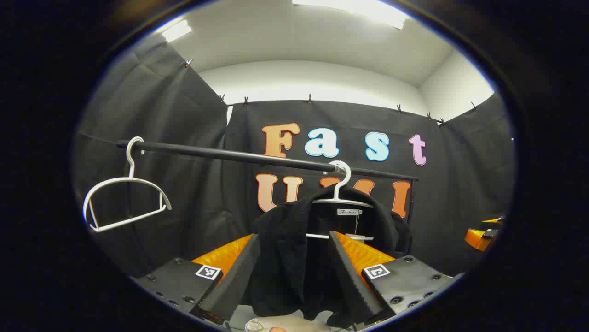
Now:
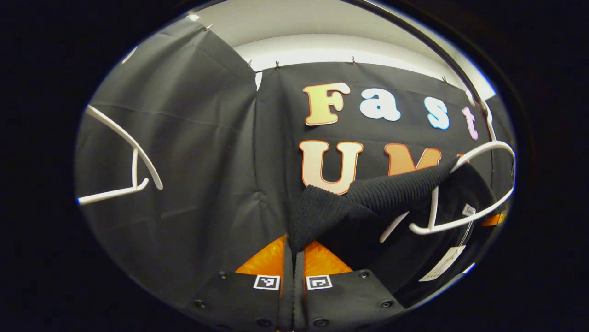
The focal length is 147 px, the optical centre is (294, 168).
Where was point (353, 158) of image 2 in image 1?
[294, 189]
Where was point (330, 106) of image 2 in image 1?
[281, 145]
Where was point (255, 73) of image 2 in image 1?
[227, 106]
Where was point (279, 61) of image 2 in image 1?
[247, 97]
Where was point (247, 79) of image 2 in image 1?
[220, 113]
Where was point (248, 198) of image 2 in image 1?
[217, 216]
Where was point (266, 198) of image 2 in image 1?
[231, 216]
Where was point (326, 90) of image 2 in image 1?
[280, 130]
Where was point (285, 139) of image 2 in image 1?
[246, 170]
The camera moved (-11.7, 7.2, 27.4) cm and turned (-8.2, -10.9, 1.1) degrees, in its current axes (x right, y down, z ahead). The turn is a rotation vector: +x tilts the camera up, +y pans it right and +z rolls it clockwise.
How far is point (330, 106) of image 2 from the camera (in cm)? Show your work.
Same point in image 1: (281, 145)
Lens distortion: too large to triangulate
Estimated depth ≈ 84.2 cm
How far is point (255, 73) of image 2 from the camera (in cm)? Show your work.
Same point in image 1: (227, 106)
Lens distortion: too large to triangulate
Estimated depth ≈ 104.0 cm
